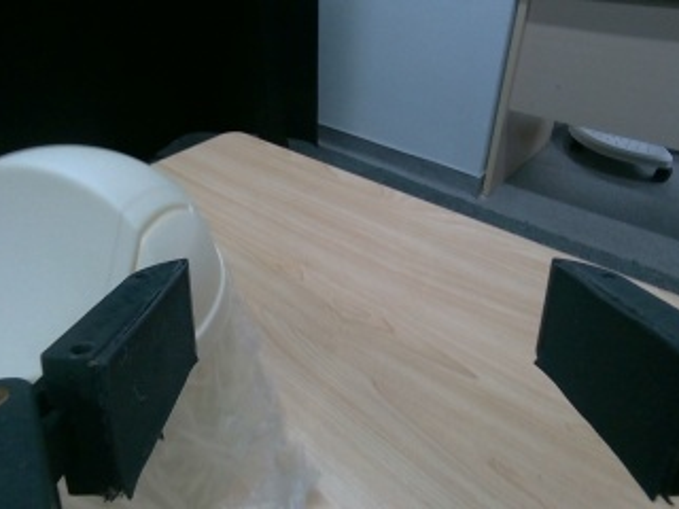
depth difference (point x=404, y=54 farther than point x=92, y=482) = 151.1cm
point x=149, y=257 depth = 17.9cm
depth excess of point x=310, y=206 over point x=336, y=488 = 25.2cm
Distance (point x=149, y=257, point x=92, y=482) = 12.4cm
